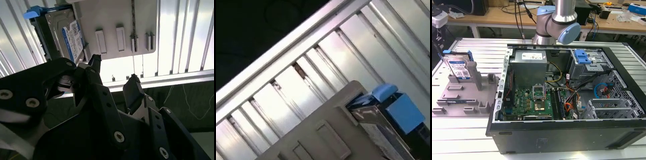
Checking pixel (404, 136) against pixel (424, 69), the farther from the camera turns out to be pixel (424, 69).
Of pixel (408, 156) and pixel (323, 121), the camera is closer to pixel (408, 156).
Pixel (239, 105) has a depth from the camera of 13.5 inches.
Pixel (354, 144) appears at a camera distance of 13.0 inches.
The camera's distance to pixel (221, 44) comes out to 45.9 inches.
Going straight from pixel (239, 105) to pixel (221, 44) covers 36.3 inches.
